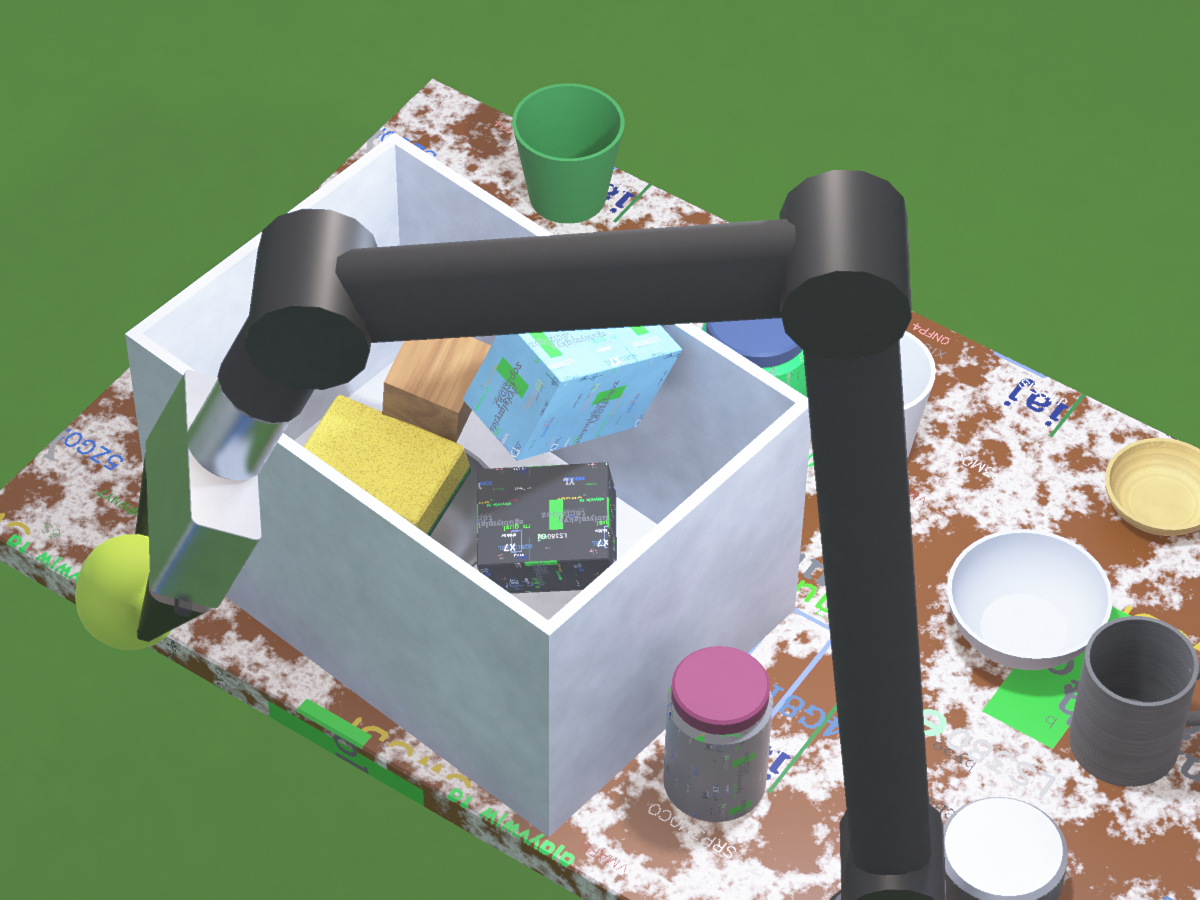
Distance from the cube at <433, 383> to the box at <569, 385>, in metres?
Close to 0.18 metres.
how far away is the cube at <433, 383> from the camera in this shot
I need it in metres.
2.36 metres.
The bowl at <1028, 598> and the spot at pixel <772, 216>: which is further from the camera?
The spot at pixel <772, 216> lies farther out.
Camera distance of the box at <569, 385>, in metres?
Maybe 2.21 metres.
